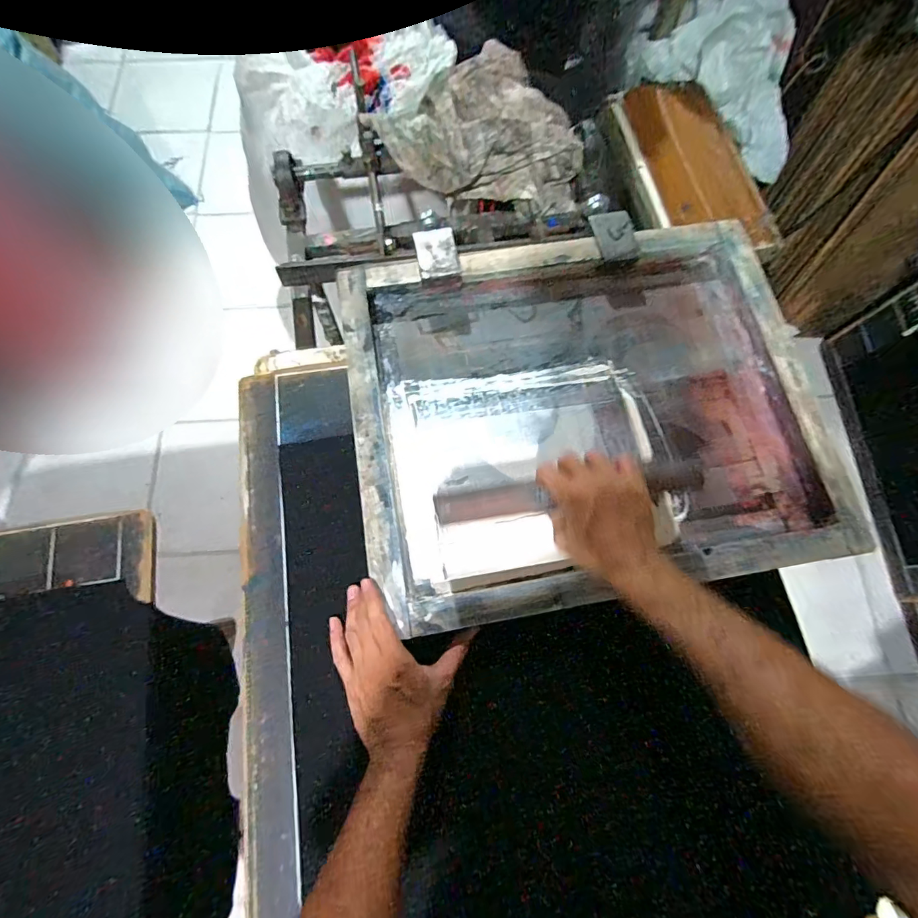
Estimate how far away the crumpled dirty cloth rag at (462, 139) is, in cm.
67.1
